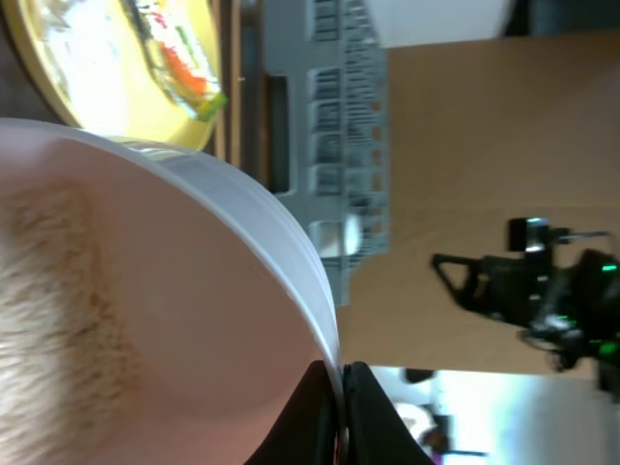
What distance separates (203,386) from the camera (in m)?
0.14

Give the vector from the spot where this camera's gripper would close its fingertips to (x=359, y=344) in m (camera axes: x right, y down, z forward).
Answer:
(0.125, 0.254, 0.982)

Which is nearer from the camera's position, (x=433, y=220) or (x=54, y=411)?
(x=54, y=411)

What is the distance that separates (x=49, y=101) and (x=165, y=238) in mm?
154

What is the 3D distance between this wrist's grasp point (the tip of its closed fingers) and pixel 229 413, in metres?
0.06

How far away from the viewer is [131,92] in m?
0.29

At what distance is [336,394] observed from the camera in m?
0.08

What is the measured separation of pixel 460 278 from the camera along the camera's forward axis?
512 millimetres

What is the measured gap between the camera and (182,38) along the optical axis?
0.33 metres

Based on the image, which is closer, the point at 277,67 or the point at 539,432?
the point at 277,67

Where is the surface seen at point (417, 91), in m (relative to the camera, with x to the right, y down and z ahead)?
(0.267, -0.349, 1.023)

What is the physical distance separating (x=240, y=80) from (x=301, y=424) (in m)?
0.45

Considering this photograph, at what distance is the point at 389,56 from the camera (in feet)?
3.41

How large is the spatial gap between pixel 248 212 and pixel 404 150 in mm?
992

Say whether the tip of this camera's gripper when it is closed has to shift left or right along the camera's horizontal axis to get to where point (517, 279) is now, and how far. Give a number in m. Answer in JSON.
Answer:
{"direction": "right", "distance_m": 0.208}

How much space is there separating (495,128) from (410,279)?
419 mm

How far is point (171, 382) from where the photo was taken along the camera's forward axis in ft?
0.47

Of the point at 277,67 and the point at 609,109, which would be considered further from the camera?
the point at 609,109

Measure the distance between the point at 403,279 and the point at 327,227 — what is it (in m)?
0.57

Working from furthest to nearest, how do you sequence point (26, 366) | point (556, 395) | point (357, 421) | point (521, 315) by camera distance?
point (556, 395) → point (521, 315) → point (26, 366) → point (357, 421)

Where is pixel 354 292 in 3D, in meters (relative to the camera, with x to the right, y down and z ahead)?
(0.116, 0.155, 1.077)

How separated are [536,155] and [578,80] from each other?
19.2 centimetres

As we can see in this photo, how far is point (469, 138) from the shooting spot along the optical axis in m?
0.99

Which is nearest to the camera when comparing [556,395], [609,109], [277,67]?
[277,67]

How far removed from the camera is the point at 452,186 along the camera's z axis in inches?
39.68

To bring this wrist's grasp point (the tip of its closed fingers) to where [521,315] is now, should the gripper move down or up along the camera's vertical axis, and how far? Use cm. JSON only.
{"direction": "down", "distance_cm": 5.3}

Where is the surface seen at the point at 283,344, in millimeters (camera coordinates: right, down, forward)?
(-8, 33, 126)
